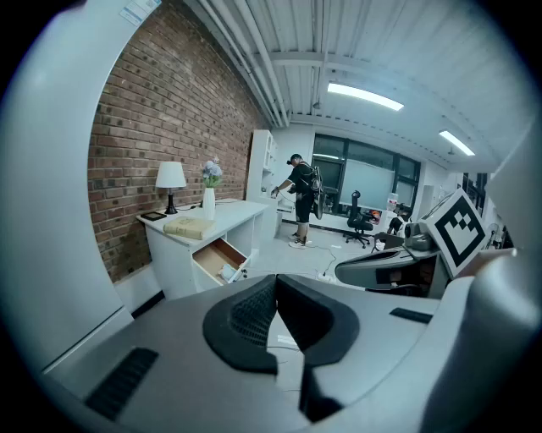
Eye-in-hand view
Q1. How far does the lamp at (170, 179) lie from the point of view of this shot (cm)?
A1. approximately 67.7 cm

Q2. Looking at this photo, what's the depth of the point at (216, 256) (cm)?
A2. approximately 81.1 cm

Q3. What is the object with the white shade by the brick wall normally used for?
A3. It is normally used to light up a room or the area around it.

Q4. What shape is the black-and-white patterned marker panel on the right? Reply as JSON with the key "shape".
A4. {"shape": "square"}

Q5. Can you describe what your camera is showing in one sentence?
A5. A room with a brick wall, a white cabinet holding a lamp and flowers, and a person in dark clothes standing further back near the windows.

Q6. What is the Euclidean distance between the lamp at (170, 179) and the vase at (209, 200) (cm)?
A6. approximately 31.2 cm

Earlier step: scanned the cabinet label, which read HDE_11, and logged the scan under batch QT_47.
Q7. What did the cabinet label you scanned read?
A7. It read HDE_11.

